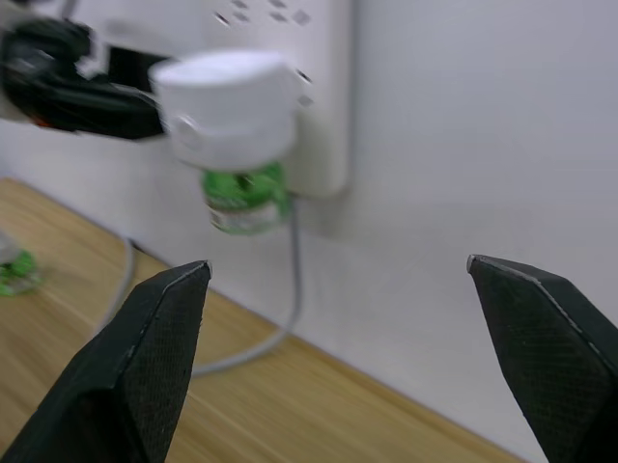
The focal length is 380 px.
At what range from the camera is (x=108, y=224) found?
0.500m

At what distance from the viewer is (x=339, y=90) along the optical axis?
7.68 inches

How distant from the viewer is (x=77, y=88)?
0.663 ft

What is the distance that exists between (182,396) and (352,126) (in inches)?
7.53

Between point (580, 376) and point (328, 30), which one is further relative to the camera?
point (328, 30)

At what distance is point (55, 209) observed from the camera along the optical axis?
523 millimetres

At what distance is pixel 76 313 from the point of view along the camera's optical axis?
0.384 m

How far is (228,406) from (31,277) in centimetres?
27.6

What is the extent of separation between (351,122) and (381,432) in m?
0.250

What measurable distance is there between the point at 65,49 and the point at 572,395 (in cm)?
26.6

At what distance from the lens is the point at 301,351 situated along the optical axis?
1.190 feet

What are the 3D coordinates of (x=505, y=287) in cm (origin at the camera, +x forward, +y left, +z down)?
(8.6, -4.5, 1.4)

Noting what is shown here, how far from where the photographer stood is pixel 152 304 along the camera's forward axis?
71 millimetres

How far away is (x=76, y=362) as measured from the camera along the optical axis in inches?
2.42

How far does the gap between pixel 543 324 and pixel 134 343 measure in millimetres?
75

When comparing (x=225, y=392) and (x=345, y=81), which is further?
(x=225, y=392)

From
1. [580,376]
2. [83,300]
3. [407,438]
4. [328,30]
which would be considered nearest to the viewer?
[580,376]

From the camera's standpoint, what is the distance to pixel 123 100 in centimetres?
20.1

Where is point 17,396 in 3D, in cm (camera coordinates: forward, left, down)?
(31.5, 24.8, 14.3)

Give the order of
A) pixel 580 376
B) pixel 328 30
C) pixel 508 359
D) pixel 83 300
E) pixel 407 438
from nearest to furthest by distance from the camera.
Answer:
pixel 580 376 < pixel 508 359 < pixel 328 30 < pixel 407 438 < pixel 83 300

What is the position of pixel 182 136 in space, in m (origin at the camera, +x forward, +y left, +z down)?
(0.163, 0.055, -0.040)

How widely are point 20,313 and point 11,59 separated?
29.0 centimetres

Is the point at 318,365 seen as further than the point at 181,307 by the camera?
Yes
